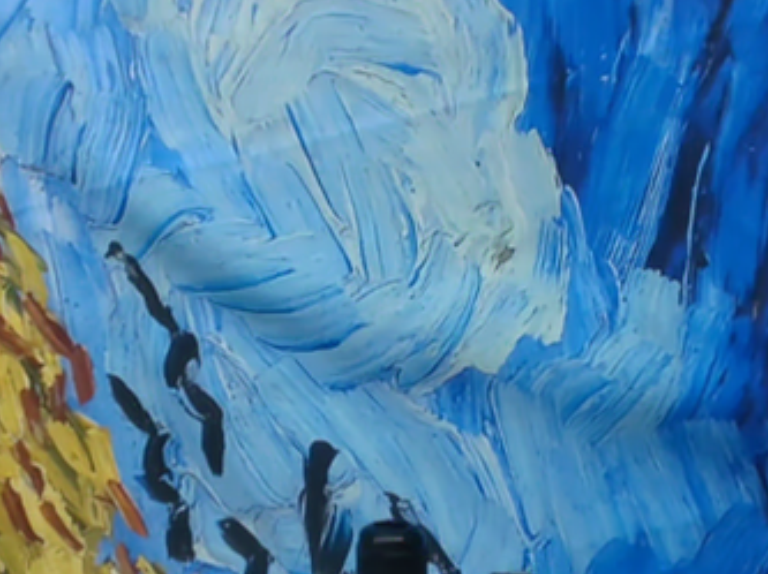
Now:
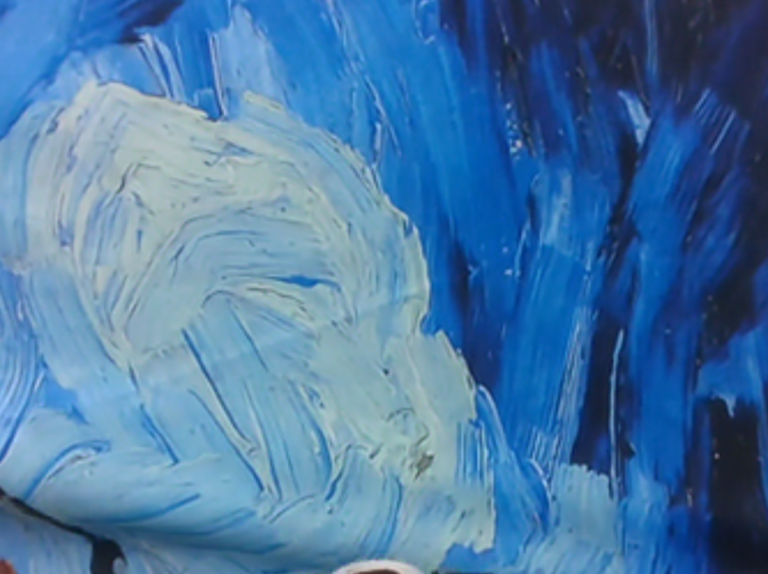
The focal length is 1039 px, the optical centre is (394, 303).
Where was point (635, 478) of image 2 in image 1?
[705, 287]
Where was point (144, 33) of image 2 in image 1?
out of view
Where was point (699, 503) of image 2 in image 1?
[764, 316]
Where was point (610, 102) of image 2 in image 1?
out of view
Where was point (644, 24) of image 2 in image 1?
out of view
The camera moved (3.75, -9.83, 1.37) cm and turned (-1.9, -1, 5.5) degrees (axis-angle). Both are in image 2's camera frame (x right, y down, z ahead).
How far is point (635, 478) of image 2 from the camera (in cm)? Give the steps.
Match in image 1: (705, 287)
Lens distortion: small
Without the rotation = (705, 287) rotated by (1.9, 1, -5.5) degrees = (721, 222)
Shift in y = 222 − 478 = -256 px
Pixels from centre = 222 − 303 = -81 px
Depth = (focal length × move down − pixels from centre × move ahead) ÷ shift = (1039 × (-9.83) − (-81) × 1.37) ÷ (-256) = (-10213.37 − (-110.97)) ÷ (-256) = -10102.4 ÷ (-256) = 39.5 cm
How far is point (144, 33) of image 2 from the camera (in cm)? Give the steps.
Match in image 1: out of view, so can't triangulate
Estimated depth ≈ 39.0 cm
